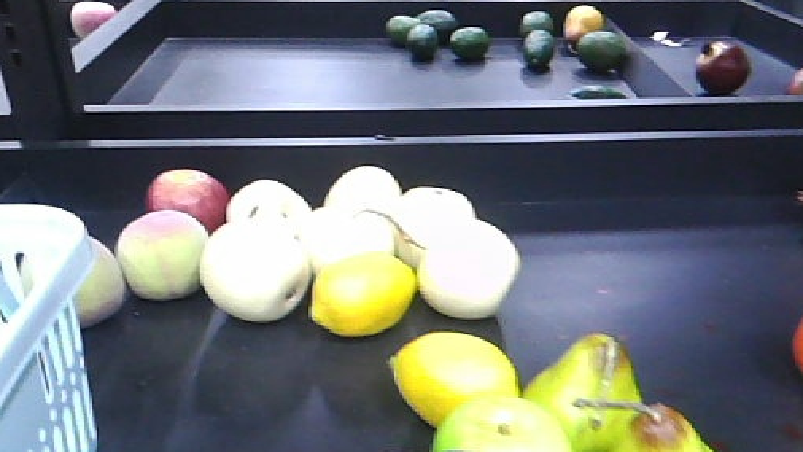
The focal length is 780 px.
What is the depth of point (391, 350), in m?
0.618
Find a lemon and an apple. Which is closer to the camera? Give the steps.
Lemon: pixel (446, 368), depth: about 50.2 cm
Apple: pixel (519, 443), depth: about 41.7 cm
Depths: 41.7 < 50.2
Closer: apple
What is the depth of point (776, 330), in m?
0.651
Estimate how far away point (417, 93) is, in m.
1.249
